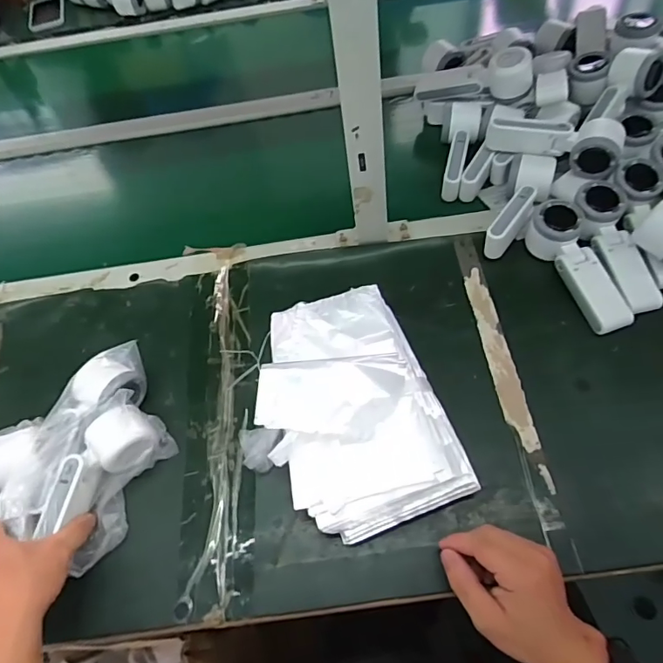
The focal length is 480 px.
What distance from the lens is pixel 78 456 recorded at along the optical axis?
0.491 meters

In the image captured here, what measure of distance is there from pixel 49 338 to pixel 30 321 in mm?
47

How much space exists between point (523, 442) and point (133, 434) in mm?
396

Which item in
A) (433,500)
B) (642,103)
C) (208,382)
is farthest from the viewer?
(642,103)

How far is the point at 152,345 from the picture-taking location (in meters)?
0.603

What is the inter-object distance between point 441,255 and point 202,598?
1.500 ft

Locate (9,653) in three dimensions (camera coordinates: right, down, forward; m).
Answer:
(-0.232, 0.232, 0.361)

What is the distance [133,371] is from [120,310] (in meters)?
0.134

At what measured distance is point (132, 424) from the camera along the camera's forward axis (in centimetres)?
49.8

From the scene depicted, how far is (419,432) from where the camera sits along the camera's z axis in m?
0.464

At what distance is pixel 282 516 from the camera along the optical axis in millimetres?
480

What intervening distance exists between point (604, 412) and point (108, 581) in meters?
0.522

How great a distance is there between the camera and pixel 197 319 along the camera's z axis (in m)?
0.615

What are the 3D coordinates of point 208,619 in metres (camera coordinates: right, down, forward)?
(-0.110, 0.259, 0.445)

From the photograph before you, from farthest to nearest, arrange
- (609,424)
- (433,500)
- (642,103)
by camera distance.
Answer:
(642,103), (609,424), (433,500)

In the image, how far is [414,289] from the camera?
59.2 cm

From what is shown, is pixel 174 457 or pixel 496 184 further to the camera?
pixel 496 184

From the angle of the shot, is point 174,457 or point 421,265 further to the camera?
point 421,265

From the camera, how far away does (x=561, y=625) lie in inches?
14.65

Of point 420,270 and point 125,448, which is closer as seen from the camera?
point 125,448

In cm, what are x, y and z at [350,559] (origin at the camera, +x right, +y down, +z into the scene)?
(1.8, 21.3, 45.6)

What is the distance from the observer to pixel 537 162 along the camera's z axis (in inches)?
23.74

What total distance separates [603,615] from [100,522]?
106.6 cm
